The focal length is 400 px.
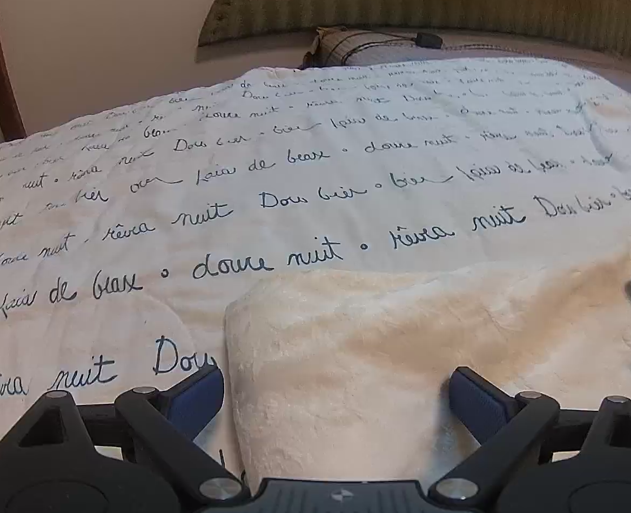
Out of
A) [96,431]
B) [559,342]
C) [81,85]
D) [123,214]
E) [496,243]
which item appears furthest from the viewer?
[81,85]

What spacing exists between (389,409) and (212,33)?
1312mm

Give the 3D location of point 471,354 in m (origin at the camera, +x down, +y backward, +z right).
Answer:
(0.038, -0.147, 0.061)

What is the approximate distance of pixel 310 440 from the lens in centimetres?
11.9

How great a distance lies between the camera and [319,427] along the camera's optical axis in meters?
0.122

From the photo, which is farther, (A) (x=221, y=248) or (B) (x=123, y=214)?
(B) (x=123, y=214)

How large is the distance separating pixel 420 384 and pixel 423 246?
12.5cm

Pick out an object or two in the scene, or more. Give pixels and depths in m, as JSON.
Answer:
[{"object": "pillow", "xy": [367, 48], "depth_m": 0.953}, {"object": "white bedspread", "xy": [291, 174], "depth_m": 0.328}, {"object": "cream fluffy towel", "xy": [399, 341], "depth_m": 0.148}]

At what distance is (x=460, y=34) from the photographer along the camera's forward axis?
1.253 meters

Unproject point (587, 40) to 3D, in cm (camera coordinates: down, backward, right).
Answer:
(-99.4, -131.2, 119.0)

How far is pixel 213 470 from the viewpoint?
2.56 inches

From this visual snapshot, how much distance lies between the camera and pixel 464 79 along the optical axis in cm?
54.0

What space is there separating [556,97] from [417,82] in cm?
21.7

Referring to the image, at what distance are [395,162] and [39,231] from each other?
317mm

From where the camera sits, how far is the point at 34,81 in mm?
1070

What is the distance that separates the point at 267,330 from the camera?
0.492ft

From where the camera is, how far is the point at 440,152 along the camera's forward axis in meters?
0.345

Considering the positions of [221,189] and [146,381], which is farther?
[221,189]
